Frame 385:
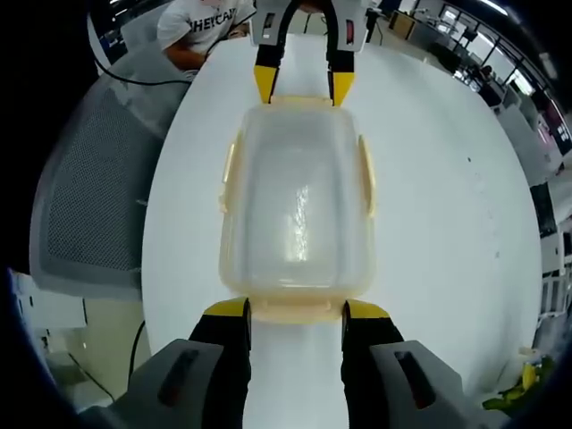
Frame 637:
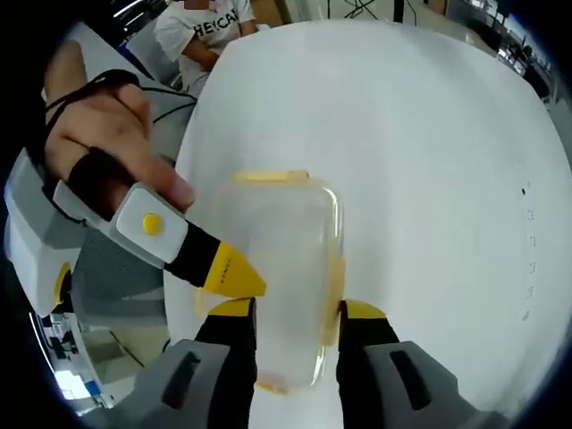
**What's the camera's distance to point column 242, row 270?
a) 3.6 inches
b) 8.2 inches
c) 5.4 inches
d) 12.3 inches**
a

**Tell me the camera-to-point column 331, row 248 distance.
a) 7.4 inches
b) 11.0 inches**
a

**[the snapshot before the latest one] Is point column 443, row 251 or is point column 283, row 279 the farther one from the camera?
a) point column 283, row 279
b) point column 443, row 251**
b

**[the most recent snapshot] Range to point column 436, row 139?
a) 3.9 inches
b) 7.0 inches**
b

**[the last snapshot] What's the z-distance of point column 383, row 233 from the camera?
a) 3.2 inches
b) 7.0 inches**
b

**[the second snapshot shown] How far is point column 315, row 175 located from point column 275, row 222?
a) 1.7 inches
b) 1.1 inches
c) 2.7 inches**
c

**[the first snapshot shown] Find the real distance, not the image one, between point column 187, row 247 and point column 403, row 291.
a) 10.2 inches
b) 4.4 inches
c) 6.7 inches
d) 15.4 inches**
a

